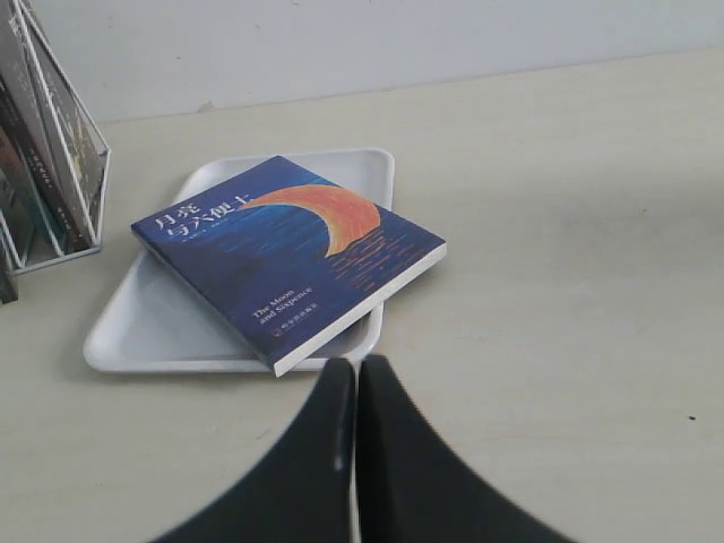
Prompt: Please report the distance between the lens and the point at <449, 479>. Reply in plain English.
Response: The depth is 7 cm.

Prompt: Report the depth value at the point at <691, 351>. Reply in plain English.
Response: It's roughly 31 cm from the lens.

Prompt: distance camera the point at <644, 24>
Reply in plain English.
Response: Approximately 59 cm.

Prompt: Verify: the point at <114, 134> has smaller depth from the camera than the point at <664, 416>. True or false?
Response: False.

Prompt: Depth reading at the point at <718, 246>? Reply in plain English.
Response: Its depth is about 37 cm.

